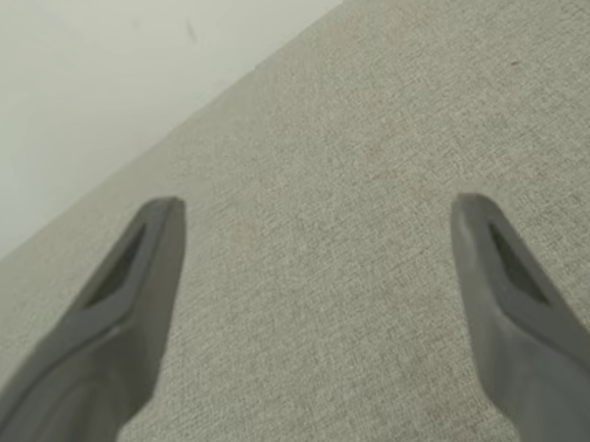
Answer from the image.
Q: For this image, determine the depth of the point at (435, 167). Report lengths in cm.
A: It's 24.5 centimetres away.
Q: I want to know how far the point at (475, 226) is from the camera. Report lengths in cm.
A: It's about 9.8 centimetres away.
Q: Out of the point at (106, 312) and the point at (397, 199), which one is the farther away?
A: That's the point at (397, 199).
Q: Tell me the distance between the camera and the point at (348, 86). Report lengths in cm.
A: 31.8 centimetres from the camera.
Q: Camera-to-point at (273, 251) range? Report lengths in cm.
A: Maybe 27.7 centimetres.
